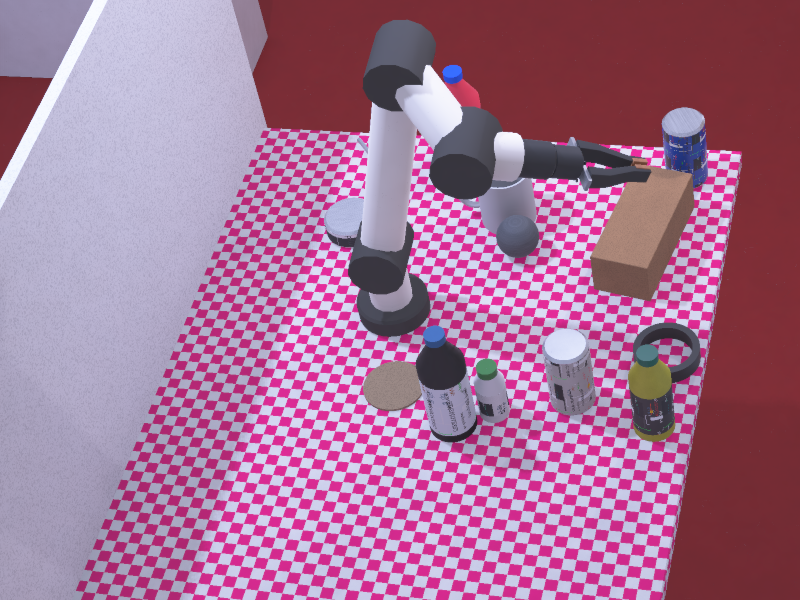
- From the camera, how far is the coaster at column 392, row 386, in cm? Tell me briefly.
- Depth: 288 centimeters.
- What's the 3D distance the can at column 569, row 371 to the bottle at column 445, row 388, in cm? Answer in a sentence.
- The distance is about 18 centimeters.
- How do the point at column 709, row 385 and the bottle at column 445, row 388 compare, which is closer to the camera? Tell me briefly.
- Should be the bottle at column 445, row 388.
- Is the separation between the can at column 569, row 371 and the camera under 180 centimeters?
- no
